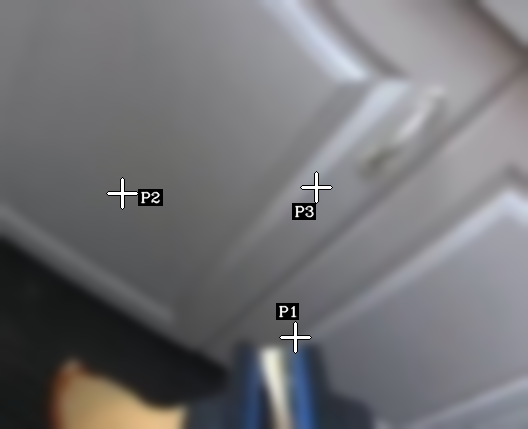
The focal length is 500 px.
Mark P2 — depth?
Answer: 58 centimetres
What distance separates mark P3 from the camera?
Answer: 49 centimetres
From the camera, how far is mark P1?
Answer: 69 centimetres
